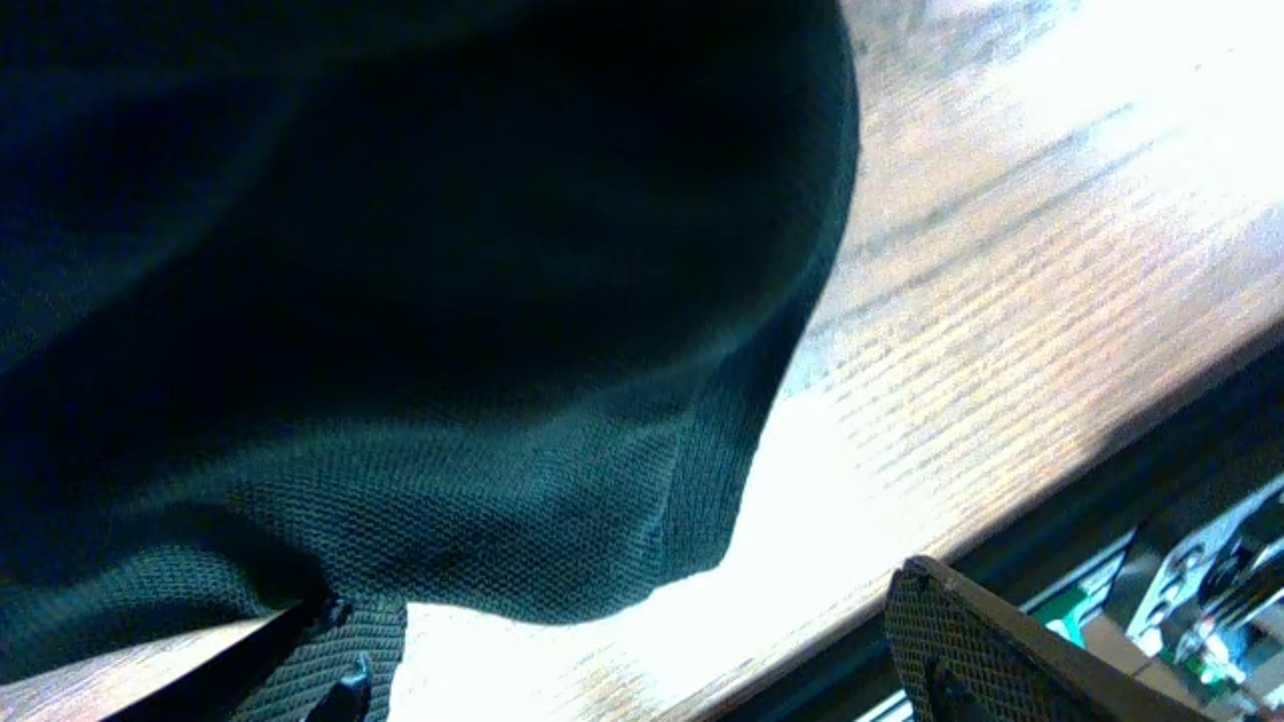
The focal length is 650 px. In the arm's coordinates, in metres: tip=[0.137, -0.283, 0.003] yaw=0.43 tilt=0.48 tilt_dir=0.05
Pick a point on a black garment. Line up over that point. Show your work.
Black garment: pixel (422, 239)
Spot straight below the gripper: (616, 548)
Gap right in the picture ≈ -0.019 m
Gap up in the picture ≈ 0.053 m
Picture right, in the arm's axes = (cos(yaw), sin(yaw)) = (cos(0.43), sin(0.43)) = (0.909, 0.417)
Picture up, in the arm's axes = (-sin(yaw), cos(yaw)) = (-0.417, 0.909)
Move = gap right * picture right + gap up * picture up = -0.019 * (0.909, 0.417) + 0.053 * (-0.417, 0.909) = (-0.039, 0.040) m
New position = tip + move = (0.137, -0.283) + (-0.039, 0.040) = (0.098, -0.243) m
Length of the move = sqrt((-0.039)^2 + 0.040^2) = 0.056 m
Lined up before the move (within 0.02 m)? 0.056 >= 0.02, so no
